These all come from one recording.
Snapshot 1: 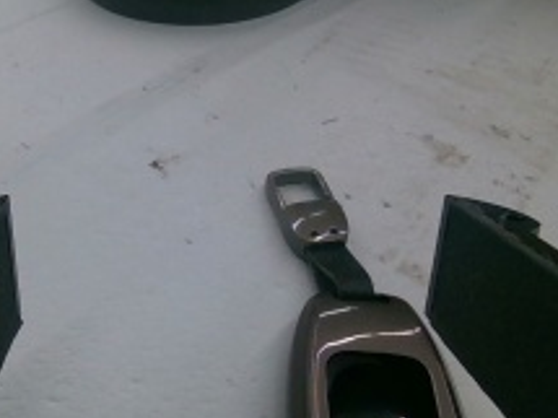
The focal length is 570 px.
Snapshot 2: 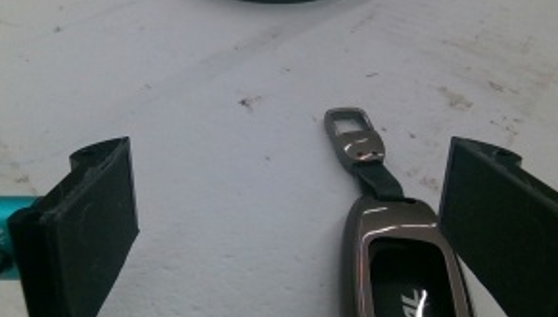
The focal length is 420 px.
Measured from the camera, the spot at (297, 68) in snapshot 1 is 29 centimeters away.
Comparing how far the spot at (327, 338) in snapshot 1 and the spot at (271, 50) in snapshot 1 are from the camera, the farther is the spot at (271, 50) in snapshot 1.
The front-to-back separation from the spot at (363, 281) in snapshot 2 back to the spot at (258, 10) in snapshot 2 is 17 centimeters.
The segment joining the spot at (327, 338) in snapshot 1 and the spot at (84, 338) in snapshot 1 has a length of 7 centimeters.
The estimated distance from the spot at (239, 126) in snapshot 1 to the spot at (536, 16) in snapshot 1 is 21 centimeters.
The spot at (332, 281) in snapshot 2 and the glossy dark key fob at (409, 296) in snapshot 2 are 3 centimeters apart.
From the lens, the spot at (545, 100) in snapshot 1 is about 29 centimeters away.
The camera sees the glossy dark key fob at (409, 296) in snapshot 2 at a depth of 14 centimeters.
